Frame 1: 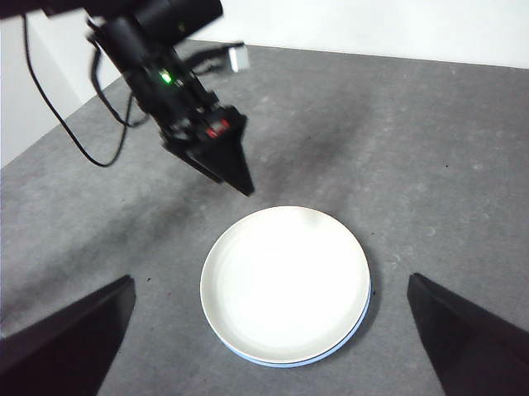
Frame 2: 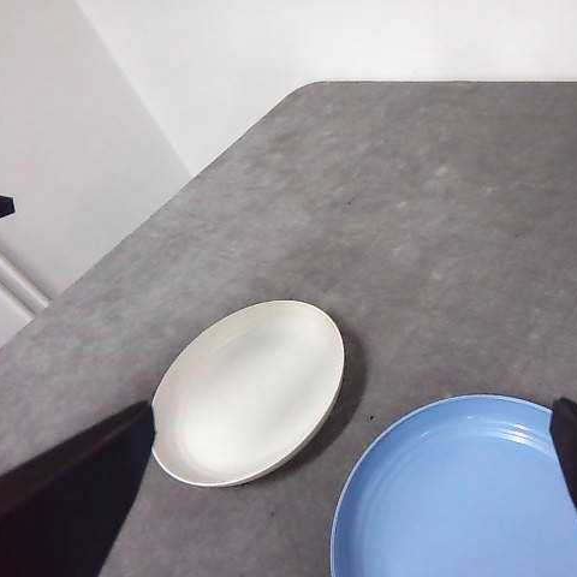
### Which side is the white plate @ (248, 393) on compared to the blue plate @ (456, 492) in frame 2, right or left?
Left.

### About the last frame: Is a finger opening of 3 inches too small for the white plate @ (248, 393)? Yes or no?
Yes.

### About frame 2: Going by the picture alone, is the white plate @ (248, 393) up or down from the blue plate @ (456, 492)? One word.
Up.

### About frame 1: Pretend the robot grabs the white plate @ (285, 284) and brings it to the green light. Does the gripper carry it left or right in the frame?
Left.

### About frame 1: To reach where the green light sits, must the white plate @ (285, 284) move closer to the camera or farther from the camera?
Closer.

